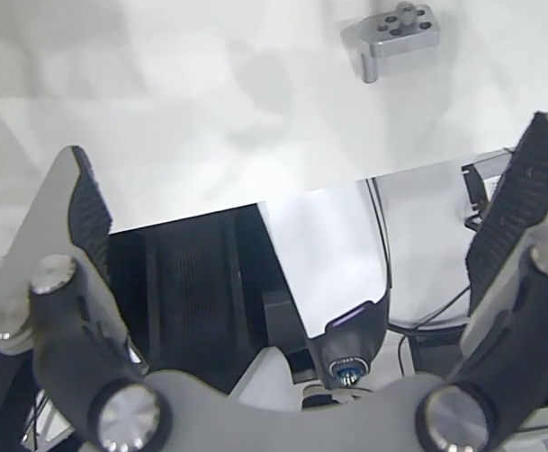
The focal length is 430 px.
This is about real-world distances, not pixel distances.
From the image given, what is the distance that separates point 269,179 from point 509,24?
0.177 meters

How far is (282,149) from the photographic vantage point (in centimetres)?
27.7

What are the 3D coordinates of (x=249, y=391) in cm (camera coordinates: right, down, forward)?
(-3.4, 20.5, 60.0)

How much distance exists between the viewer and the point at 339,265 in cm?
67.5

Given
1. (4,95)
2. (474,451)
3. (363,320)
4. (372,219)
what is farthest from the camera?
(363,320)

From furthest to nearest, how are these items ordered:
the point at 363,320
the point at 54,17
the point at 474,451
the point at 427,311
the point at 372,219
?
1. the point at 427,311
2. the point at 363,320
3. the point at 372,219
4. the point at 54,17
5. the point at 474,451

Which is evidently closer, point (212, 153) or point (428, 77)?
point (428, 77)

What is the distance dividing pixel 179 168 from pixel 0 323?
215 mm

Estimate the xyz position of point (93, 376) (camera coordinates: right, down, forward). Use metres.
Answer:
(-0.027, 0.022, 0.072)

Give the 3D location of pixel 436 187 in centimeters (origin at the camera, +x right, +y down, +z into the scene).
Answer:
(36.8, -8.5, 97.8)

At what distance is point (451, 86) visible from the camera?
23.9 centimetres

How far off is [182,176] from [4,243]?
16.2cm

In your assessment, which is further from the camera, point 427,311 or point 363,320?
point 427,311

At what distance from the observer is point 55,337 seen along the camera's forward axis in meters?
0.075

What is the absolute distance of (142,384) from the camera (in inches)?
2.69

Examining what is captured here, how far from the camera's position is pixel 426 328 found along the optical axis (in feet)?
4.167

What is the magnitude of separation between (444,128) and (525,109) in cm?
5.2

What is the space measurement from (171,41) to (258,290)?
582mm

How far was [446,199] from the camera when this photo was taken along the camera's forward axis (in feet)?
3.263

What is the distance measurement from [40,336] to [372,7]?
0.689 feet

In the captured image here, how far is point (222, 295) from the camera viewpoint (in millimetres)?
709

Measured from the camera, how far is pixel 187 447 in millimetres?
64
